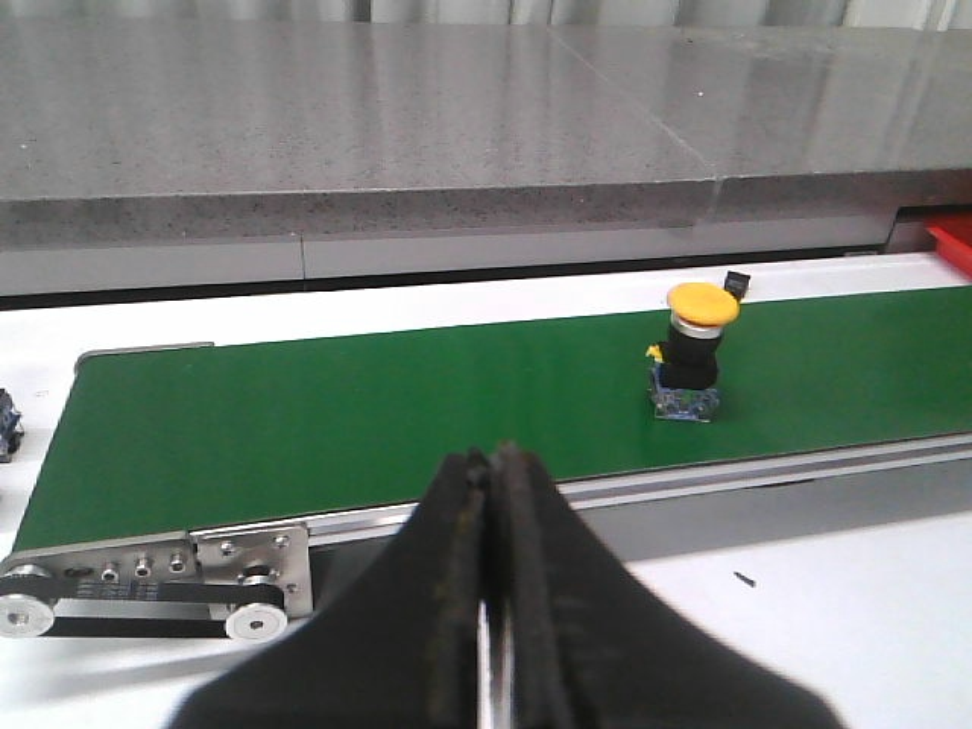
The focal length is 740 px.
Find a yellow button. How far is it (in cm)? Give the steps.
Pixel: (703, 304)
Edge pixels: (669, 304), (738, 304)
Apparent span = 738 − 669 = 69 px
Actual span ≈ 3.8 cm
Distance from the camera = focal length × actual span ÷ apparent span = 740 × 3.8 ÷ 69 = 40.8 cm
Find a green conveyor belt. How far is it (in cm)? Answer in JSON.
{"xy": [187, 439], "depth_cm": 39.6}
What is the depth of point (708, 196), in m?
0.68
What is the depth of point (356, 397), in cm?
43.2
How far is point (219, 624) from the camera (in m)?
0.35
